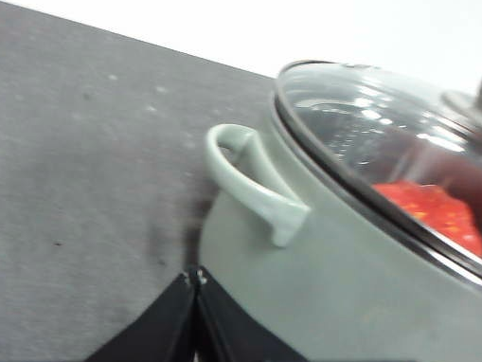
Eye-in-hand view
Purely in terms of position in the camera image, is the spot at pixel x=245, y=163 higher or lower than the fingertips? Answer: higher
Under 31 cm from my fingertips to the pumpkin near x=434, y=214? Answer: yes
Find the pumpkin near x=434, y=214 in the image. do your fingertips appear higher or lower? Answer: lower
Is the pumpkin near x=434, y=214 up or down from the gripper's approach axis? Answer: down
